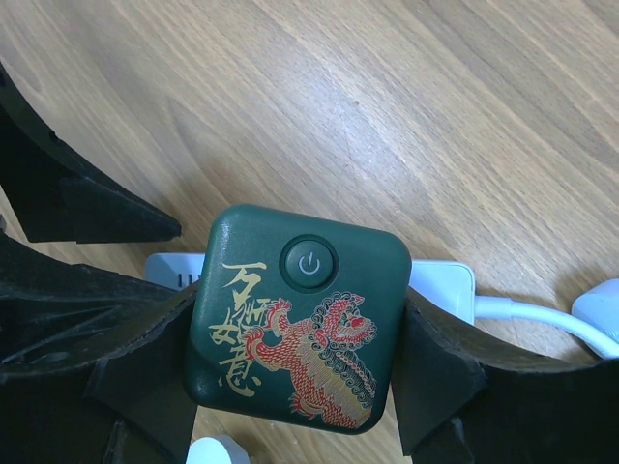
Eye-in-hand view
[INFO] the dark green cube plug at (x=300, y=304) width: 5.5 centimetres
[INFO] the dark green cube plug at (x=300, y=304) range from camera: 10.2 centimetres
